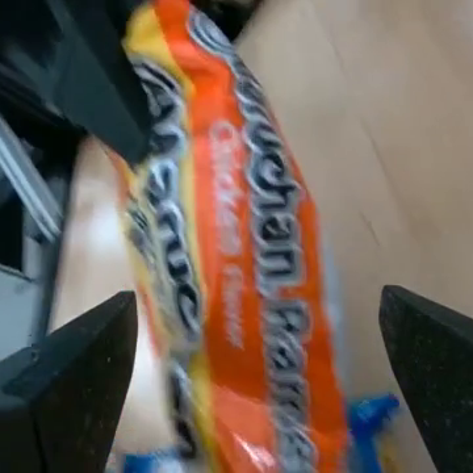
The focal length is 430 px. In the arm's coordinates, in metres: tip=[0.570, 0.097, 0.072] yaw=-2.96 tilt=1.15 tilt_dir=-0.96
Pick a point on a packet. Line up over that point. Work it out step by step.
Packet: pixel (218, 216)
Where the gripper would land: (261, 308)
Offset right in the picture ~ 0.007 m, after correcting for the viewing angle (in raw pixels, the point is left of the landing spot)
Offset up in the picture ~ 0.014 m
Picture right, in the arm's axes = (cos(yaw), sin(yaw)) = (cos(-2.96), sin(-2.96)) = (-0.984, -0.181)
Picture up, in the arm's axes = (-sin(yaw), cos(yaw)) = (0.181, -0.984)
Move = offset right * picture right + offset up * picture up = 0.007 * (-0.984, -0.181) + 0.014 * (0.181, -0.984) = (-0.004, -0.015) m
Target = tip + move = (0.570, 0.097) + (-0.004, -0.015) = (0.566, 0.082) m
Distance to move = sqrt((-0.004)**2 + (-0.015)**2) = 0.016 m
Lined up before moving (within 0.02 m)? 0.016 < 0.02, so yes
